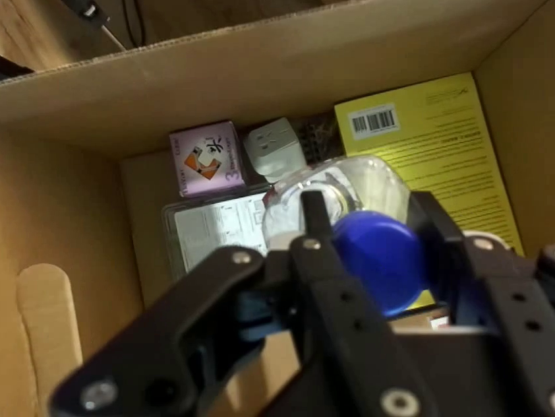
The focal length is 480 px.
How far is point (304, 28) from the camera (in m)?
0.286
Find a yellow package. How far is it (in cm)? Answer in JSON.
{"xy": [432, 132], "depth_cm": 47.2}
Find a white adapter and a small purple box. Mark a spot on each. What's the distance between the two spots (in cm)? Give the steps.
White adapter: pixel (273, 148), depth ≈ 46.4 cm
Small purple box: pixel (208, 160), depth ≈ 45.7 cm
Difference in the image plane ≈ 6.3 cm
Depth difference = 46.4 - 45.7 = 0.7 cm
Total distance = √(difference in the image plane² + depth difference²) = √(6.3² + 0.7²) = 6.3 cm
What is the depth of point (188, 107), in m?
0.394
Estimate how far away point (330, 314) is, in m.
0.093
